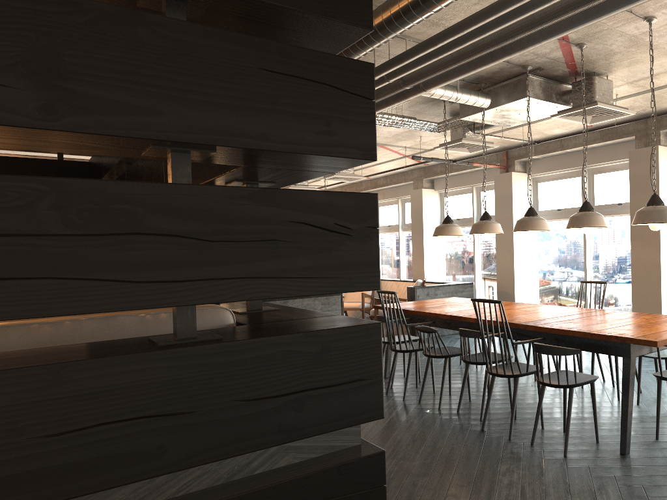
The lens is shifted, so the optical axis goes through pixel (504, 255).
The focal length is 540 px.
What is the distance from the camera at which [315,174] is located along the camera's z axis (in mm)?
1853

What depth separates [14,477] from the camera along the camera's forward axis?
42.5 inches

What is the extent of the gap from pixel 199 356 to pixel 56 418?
0.28 metres

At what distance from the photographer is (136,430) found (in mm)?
1215

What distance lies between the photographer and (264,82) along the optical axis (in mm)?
1403

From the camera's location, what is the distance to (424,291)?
8.60m

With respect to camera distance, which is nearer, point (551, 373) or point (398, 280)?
point (551, 373)

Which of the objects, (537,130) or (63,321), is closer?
(63,321)

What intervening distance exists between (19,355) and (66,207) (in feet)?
1.25

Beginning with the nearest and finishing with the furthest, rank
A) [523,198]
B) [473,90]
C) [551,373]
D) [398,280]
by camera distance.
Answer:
[551,373] < [473,90] < [523,198] < [398,280]

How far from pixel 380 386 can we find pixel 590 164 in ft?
23.3

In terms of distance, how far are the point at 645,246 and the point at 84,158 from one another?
7424mm

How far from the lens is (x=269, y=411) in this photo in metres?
1.41

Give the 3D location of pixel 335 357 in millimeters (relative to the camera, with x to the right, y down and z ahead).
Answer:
(-478, 288, 1526)

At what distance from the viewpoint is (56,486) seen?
1.12 m

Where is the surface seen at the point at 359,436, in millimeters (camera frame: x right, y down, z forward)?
(-436, 545, 1631)

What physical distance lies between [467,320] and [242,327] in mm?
3360

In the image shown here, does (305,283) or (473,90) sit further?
(473,90)

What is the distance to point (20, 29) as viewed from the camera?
109 centimetres

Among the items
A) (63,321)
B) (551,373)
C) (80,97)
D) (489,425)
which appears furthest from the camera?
(489,425)

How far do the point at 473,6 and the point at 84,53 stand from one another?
3000 millimetres

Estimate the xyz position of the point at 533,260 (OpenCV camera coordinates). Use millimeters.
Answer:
(496, 81, 9440)

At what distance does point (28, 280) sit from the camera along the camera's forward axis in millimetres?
1096
